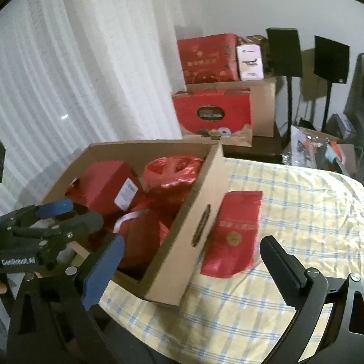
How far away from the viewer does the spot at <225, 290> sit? 20.8 cm
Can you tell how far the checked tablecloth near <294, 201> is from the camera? 27.3 cm
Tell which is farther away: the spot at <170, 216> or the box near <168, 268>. the spot at <170, 216>
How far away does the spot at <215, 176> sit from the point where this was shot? 25.4 cm
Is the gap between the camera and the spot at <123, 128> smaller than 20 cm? no
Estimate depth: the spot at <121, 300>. 22.9 cm
